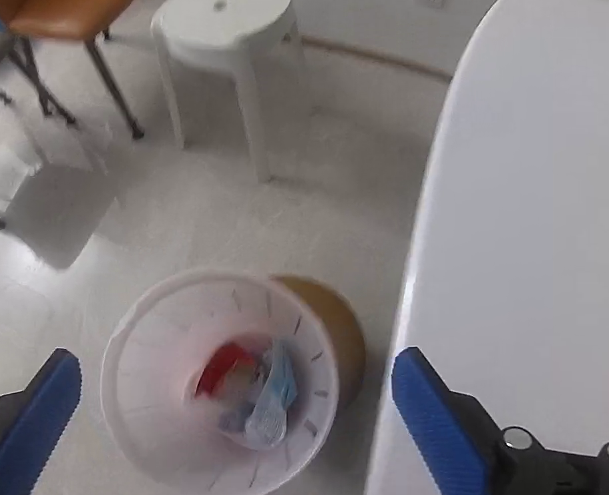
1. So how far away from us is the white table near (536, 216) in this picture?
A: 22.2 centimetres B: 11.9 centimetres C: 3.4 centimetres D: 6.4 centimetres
A
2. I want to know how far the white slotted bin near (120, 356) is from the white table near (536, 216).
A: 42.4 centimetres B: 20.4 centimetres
A
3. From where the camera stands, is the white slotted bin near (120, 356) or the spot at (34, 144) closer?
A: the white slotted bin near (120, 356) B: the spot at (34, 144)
A
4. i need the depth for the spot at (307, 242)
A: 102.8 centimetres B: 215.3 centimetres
A
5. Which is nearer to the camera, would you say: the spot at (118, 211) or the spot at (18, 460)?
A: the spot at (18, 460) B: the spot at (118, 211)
A
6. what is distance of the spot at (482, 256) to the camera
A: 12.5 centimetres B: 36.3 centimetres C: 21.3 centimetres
C
